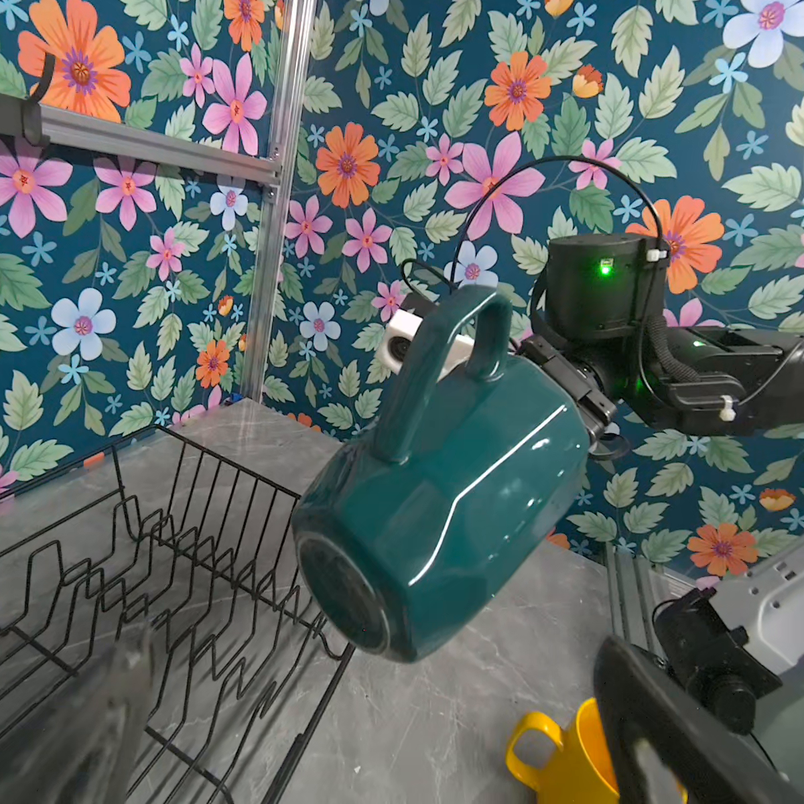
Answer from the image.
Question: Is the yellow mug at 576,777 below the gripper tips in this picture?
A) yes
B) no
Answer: A

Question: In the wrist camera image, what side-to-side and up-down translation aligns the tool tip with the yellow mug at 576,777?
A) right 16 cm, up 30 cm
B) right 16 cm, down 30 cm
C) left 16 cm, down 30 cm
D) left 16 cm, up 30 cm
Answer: B

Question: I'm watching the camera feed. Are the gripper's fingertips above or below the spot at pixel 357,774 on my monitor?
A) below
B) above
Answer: B

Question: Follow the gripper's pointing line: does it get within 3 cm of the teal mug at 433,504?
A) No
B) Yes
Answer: B

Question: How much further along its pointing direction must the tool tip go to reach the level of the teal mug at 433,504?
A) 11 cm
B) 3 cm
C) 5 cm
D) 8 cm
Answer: C

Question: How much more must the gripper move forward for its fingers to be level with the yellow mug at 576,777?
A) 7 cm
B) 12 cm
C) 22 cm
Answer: B

